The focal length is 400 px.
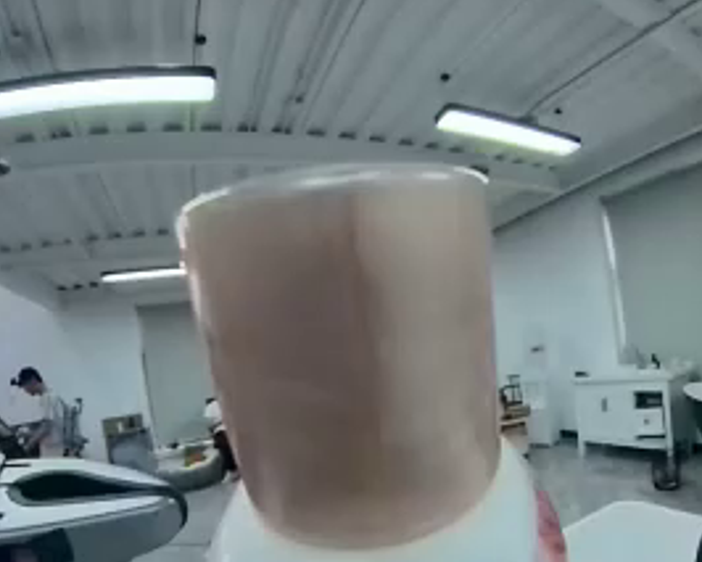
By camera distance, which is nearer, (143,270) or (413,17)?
(413,17)

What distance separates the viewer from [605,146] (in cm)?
321.2

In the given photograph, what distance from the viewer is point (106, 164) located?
7.768 feet

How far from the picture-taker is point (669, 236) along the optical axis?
292.5 centimetres

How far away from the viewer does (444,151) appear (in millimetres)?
3274

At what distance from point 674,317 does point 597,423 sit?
1.207m

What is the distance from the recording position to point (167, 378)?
5426mm

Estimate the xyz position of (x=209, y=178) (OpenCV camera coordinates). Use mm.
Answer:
(-1144, -845, 3288)

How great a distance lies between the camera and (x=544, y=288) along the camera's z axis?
13.742 feet

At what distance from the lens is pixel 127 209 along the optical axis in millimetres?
3532

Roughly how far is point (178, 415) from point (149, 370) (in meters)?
0.742

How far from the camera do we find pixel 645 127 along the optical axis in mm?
2834

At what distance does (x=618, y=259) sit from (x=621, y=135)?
1194mm

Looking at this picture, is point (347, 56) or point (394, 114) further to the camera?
point (394, 114)

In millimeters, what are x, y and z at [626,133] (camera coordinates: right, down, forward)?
(2306, -1403, 2957)

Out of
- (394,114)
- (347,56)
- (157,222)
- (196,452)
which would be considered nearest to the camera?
(347,56)

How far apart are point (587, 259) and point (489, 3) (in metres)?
2.823

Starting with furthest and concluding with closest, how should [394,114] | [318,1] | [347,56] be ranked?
[394,114] → [347,56] → [318,1]

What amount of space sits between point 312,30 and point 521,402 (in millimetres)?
3823

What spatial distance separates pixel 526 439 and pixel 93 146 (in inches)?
173.49

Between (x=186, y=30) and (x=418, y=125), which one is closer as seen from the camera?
(x=186, y=30)

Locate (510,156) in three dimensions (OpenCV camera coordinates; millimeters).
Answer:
(1399, -1172, 3444)

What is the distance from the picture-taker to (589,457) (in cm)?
297.5
